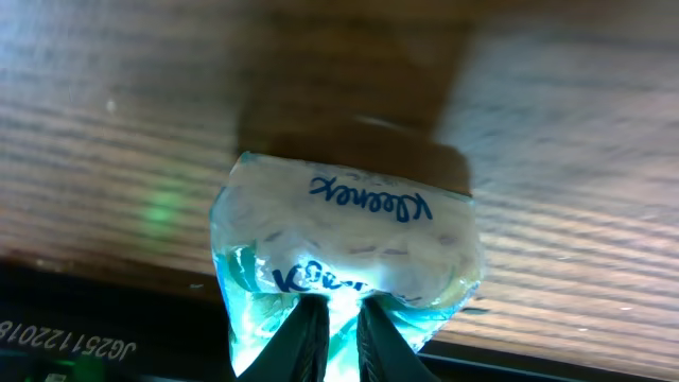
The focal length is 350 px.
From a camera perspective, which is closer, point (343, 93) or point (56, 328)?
point (343, 93)

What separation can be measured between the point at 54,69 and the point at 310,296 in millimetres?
70

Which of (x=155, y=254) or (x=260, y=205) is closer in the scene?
(x=260, y=205)

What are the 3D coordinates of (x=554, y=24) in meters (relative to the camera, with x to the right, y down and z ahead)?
(0.031, -0.025, 0.050)

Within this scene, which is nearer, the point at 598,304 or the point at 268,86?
the point at 268,86

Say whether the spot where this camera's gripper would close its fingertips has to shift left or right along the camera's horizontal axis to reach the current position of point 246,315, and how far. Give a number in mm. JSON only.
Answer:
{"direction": "left", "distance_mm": 22}

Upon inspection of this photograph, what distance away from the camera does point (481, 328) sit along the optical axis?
12.4 cm

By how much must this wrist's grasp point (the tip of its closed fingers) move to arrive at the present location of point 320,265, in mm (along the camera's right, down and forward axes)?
(-3, -18, -24)

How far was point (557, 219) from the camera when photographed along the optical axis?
0.08m

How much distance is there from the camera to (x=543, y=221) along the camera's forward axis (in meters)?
0.08

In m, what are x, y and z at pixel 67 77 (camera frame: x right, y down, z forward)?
(-0.053, -0.022, 0.067)

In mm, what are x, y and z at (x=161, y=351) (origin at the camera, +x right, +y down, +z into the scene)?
(-63, 57, 121)

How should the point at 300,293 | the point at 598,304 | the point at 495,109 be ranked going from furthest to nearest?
the point at 598,304
the point at 300,293
the point at 495,109

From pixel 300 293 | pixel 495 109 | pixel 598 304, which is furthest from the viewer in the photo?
pixel 598 304

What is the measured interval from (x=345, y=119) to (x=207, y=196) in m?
0.04

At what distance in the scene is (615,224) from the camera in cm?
7.8

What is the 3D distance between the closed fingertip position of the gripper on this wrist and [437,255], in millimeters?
37

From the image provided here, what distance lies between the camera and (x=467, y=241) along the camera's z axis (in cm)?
7.5

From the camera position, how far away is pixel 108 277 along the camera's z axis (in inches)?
5.12

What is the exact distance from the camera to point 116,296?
135mm

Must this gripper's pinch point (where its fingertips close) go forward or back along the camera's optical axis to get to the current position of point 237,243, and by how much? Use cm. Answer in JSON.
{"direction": "back", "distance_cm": 2.3}

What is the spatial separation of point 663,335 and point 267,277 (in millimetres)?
130

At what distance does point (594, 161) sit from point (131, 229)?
0.394ft

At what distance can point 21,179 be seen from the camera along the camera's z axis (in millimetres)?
92

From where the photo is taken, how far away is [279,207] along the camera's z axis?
72 millimetres

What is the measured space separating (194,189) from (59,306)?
3.62 inches

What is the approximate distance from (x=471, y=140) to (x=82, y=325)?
143mm
